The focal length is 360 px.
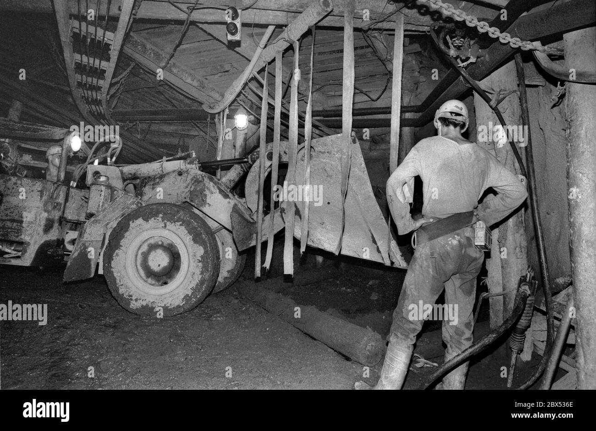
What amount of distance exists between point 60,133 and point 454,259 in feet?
17.9

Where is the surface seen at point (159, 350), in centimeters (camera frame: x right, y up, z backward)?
(-125, -121, -323)

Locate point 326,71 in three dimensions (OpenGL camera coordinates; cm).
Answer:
(41, 210, -521)

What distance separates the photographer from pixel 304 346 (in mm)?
3512

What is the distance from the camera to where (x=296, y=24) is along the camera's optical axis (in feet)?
11.4

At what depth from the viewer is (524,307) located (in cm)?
273

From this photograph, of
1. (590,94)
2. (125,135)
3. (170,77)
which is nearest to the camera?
(590,94)

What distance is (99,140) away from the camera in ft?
16.7

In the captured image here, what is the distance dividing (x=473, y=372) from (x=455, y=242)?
5.19ft

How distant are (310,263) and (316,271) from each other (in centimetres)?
42

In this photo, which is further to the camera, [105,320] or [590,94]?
[105,320]

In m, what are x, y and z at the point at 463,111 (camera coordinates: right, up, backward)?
(1.31, 0.83, -2.83)

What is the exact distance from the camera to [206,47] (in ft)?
16.1

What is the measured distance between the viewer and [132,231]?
3.92 metres

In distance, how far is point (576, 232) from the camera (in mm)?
2506

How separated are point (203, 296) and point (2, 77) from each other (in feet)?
18.4

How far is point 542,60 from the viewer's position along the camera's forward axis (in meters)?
2.69

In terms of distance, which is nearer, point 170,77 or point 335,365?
point 335,365

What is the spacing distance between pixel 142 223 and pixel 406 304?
2.87 metres

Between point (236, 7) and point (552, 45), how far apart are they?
2840 millimetres

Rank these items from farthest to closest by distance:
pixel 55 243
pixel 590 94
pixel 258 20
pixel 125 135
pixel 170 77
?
1. pixel 125 135
2. pixel 170 77
3. pixel 55 243
4. pixel 258 20
5. pixel 590 94

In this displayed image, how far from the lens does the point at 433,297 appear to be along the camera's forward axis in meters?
2.69

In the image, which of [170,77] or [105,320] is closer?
[105,320]
